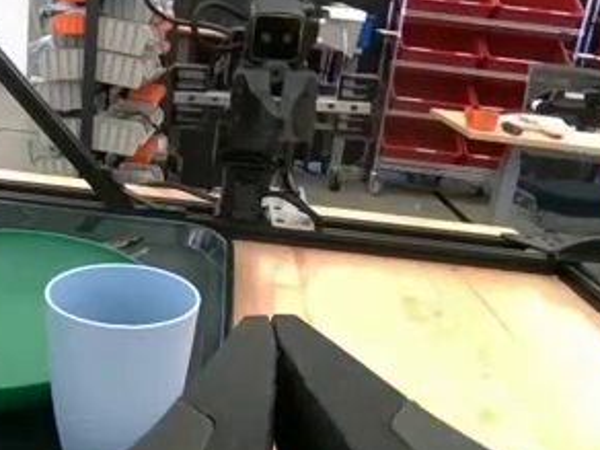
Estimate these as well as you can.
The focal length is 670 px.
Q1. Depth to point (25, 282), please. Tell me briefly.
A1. Looking through the camera, point (25, 282) is about 0.511 m away.

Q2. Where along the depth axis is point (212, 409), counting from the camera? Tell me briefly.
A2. In this image, the depth of point (212, 409) is roughly 0.071 m.

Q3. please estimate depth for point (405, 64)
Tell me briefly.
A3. The estimated depth of point (405, 64) from the camera is 3.996 m.

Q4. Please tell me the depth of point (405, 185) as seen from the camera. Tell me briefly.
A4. Point (405, 185) lies at roughly 4.188 m from the camera.

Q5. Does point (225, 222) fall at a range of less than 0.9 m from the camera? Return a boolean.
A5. true

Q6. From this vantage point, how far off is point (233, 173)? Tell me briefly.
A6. The camera is separated from point (233, 173) by 0.740 m.

